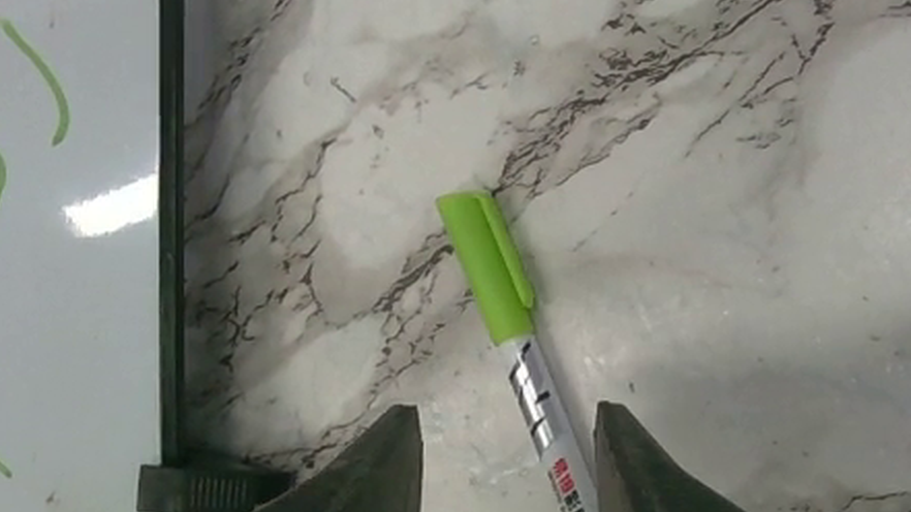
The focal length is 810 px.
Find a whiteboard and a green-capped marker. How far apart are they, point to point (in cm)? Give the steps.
Whiteboard: at (23, 65), depth ≈ 22.0 cm
Green-capped marker: at (474, 219), depth ≈ 20.8 cm
Difference in the image plane ≈ 13.3 cm
Depth difference = 22.0 − 20.8 = 1.2 cm
Straight-line distance = √(difference in the image plane² + depth difference²) = √(13.3² + 1.2²) = 13.4 cm
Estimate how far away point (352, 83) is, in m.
0.23
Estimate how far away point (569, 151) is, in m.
0.21
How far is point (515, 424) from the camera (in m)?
0.21
